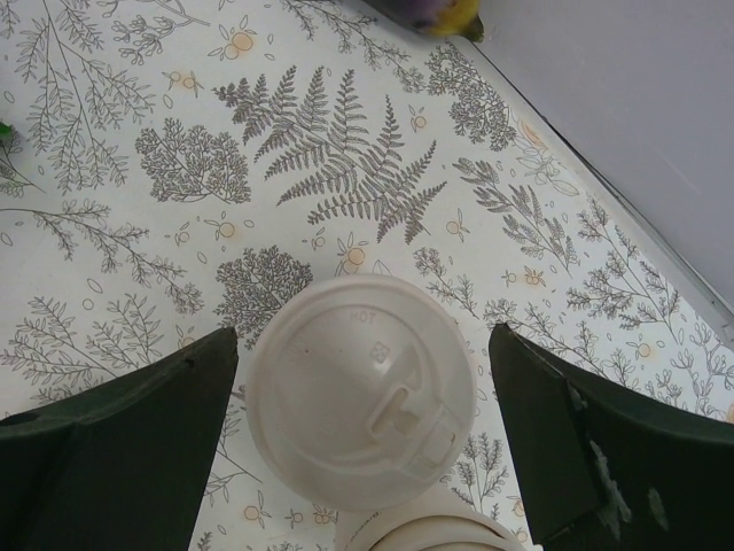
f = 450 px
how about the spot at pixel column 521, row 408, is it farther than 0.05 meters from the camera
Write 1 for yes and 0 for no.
1

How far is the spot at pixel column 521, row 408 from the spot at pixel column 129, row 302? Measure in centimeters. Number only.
23.5

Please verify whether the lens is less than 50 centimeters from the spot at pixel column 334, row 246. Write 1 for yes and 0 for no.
1

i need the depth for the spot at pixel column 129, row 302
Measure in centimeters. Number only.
26.6

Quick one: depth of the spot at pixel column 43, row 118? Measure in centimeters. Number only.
26.6

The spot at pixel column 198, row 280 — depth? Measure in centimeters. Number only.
27.2

